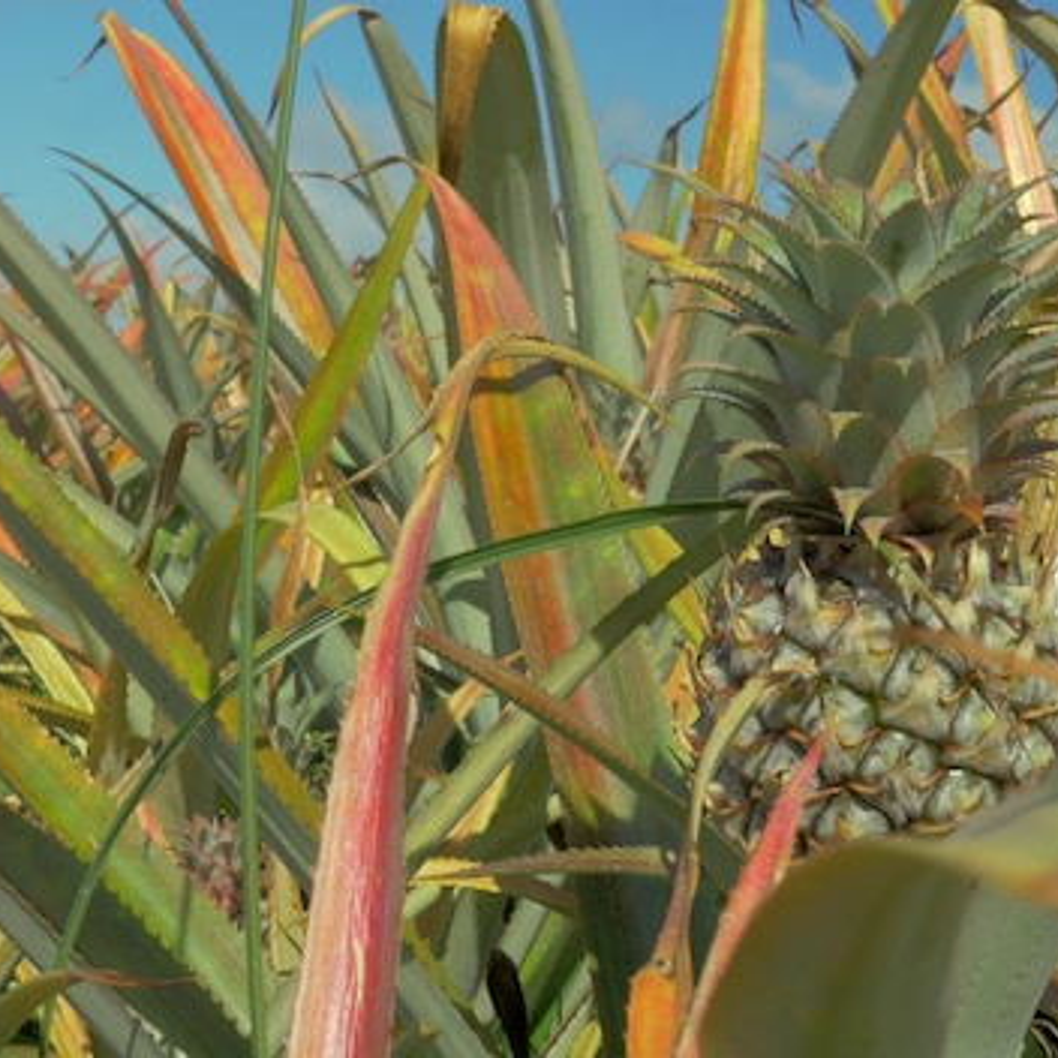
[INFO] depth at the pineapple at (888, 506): 105.8 cm
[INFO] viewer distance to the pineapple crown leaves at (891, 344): 106.5 cm
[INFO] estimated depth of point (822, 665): 105.2 cm
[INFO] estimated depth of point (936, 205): 108.3 cm
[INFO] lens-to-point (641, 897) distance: 117.9 cm
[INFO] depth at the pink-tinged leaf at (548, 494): 115.9 cm
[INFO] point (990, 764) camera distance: 105.4 cm
